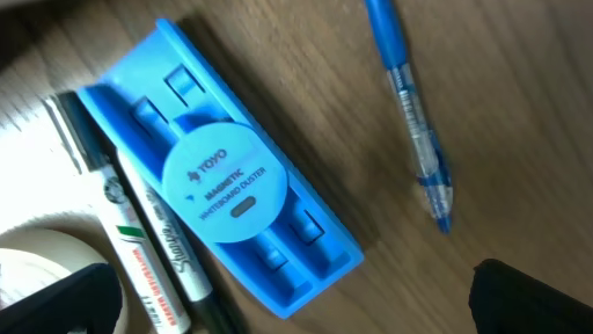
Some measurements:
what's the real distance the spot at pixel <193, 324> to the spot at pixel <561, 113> 22.1cm.
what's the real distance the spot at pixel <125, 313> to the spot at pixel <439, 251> 17.1cm.
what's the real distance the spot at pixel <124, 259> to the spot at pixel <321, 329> 11.1cm.
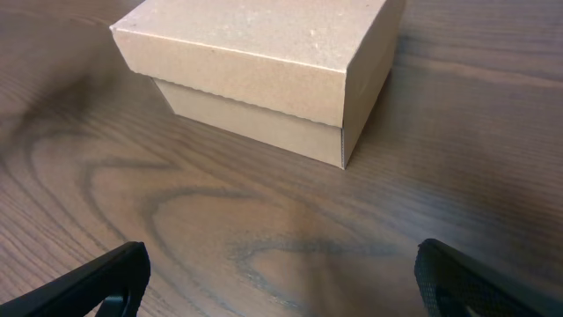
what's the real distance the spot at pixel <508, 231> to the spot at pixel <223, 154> 22.0cm.
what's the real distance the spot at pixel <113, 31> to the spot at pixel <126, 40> 1.3cm.
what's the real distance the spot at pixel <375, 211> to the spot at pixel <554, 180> 12.3cm.
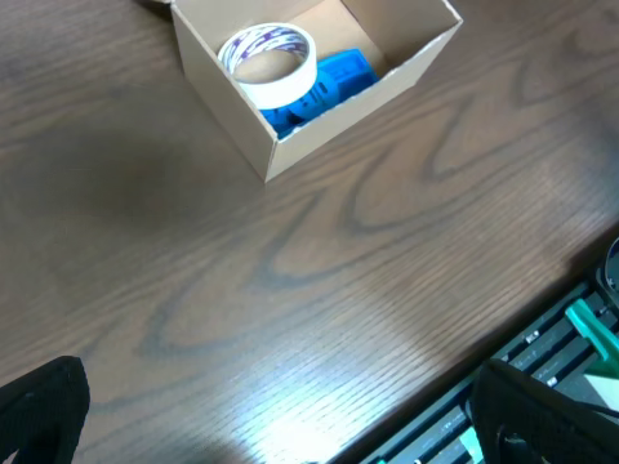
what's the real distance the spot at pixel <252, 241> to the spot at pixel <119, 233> 11.8cm.
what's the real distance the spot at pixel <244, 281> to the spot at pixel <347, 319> 9.8cm.
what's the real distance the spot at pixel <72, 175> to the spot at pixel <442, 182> 34.9cm.
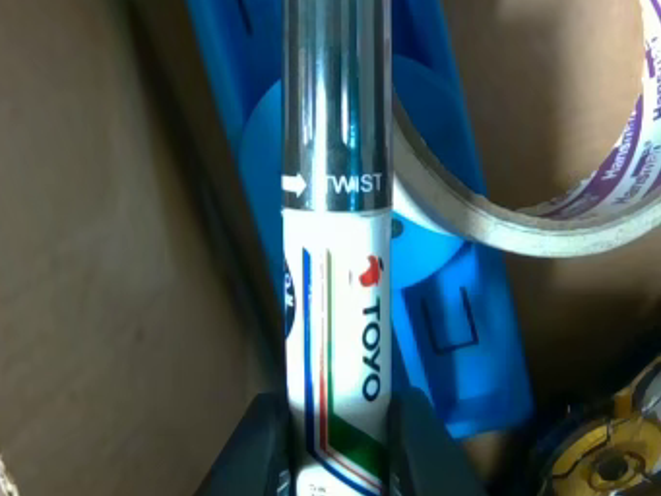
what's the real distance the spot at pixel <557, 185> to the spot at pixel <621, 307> 3.6cm.
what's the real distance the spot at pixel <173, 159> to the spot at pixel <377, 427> 9.1cm.
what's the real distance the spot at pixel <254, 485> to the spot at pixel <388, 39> 5.5cm.
